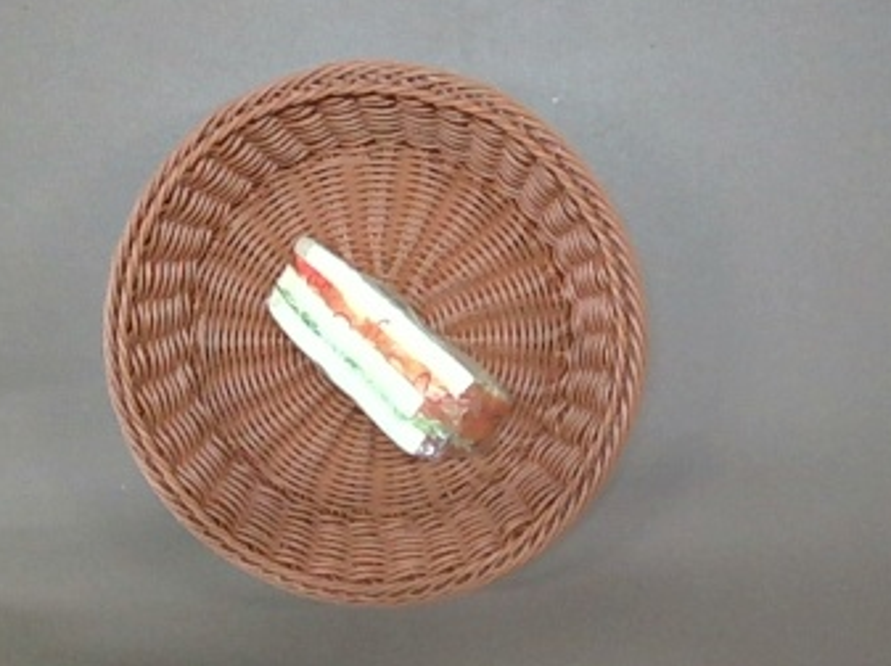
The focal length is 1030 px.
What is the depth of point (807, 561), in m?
0.631
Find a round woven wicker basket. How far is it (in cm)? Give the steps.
Location: (199, 199)
Edge pixels: (182, 142), (567, 527)
Size in the image = √((567 - 182)² + (527 - 142)²) = 544 px
Physical size ≈ 29.1 cm
Depth = focal length × physical size / size in the image = 1030 × 29.1 / 544 = 55.1 cm
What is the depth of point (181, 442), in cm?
58.7
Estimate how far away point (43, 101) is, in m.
0.584
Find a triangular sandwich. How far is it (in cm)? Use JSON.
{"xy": [389, 352], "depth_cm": 50.9}
